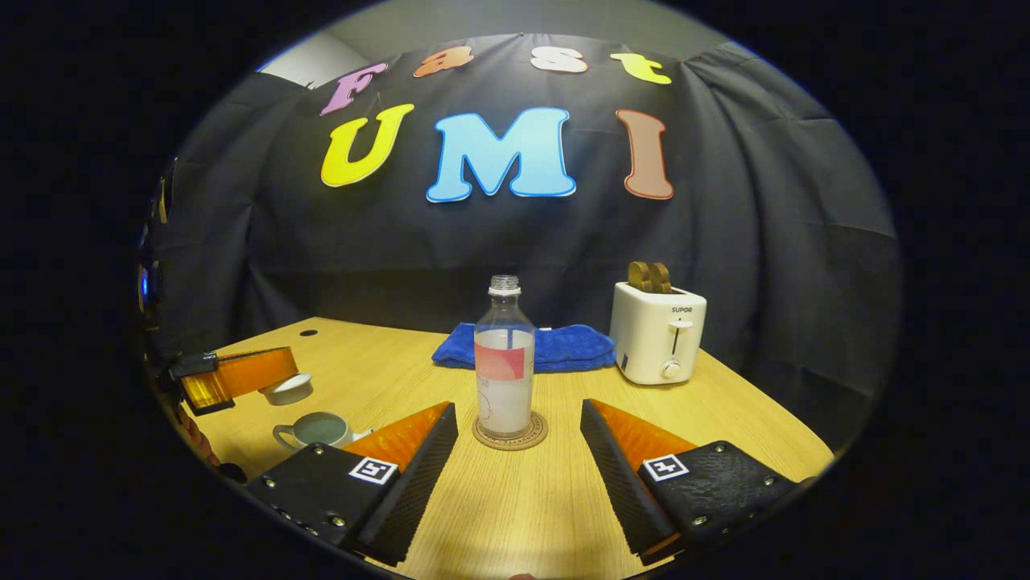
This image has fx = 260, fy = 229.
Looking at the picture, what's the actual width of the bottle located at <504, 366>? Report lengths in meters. 0.052 meters.
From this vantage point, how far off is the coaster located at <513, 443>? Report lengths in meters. 0.229 meters.
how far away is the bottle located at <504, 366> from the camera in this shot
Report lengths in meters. 0.212 meters.
